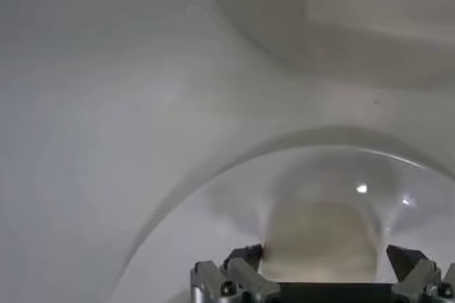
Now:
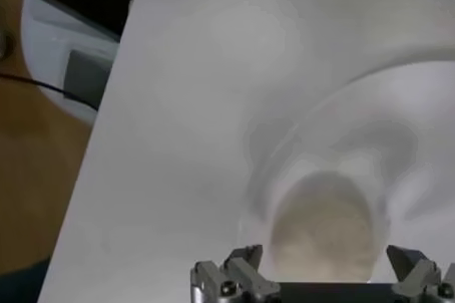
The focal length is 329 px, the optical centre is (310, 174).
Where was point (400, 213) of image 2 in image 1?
out of view
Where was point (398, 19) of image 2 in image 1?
[246, 107]
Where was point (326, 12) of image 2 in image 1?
[170, 113]
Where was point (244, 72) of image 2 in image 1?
[87, 192]
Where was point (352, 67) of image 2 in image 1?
[206, 165]
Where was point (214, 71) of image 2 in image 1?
[53, 197]
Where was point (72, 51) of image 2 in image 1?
out of view
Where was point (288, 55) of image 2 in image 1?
[135, 165]
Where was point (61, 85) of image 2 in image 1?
out of view
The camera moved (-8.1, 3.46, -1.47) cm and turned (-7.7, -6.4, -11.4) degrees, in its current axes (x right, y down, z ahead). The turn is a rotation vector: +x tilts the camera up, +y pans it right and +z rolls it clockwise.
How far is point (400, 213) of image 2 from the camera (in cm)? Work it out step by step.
Same point in image 1: out of view, so can't triangulate
Depth by eye ≈ 26.2 cm
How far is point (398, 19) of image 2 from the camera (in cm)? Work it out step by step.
Same point in image 1: (246, 107)
Lens distortion: small
With the camera's turn undone = (246, 107) rotated by (7.7, 6.4, 11.4) degrees = (301, 53)
Shift in x = 301 − 398 = -97 px
Pixels from centre = 301 − 310 = -9 px
Depth = (focal length × move right − pixels from centre × move ahead) / shift = (329 × (-8.1) − (-9) × (-1.47)) / (-97) = (-2664.9 − 13.23) / (-97) = -2678.13 / (-97) = 27.6 cm
